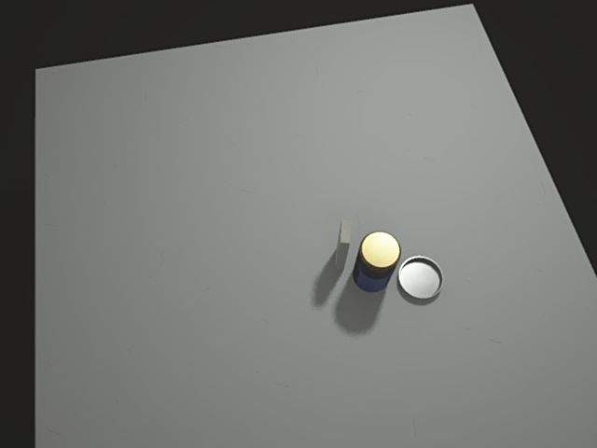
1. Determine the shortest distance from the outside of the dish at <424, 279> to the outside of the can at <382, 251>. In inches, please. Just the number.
0.6
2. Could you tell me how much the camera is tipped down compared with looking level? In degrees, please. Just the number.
65
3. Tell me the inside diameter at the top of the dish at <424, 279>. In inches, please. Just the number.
2.9
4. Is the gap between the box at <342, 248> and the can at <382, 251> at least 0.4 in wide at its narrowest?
Yes.
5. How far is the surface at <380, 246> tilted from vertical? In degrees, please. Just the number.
90
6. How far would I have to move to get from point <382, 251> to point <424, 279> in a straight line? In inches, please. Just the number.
5.9
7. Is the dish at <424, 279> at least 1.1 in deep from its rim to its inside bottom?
No.
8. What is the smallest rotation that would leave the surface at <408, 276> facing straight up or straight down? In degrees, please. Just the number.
0
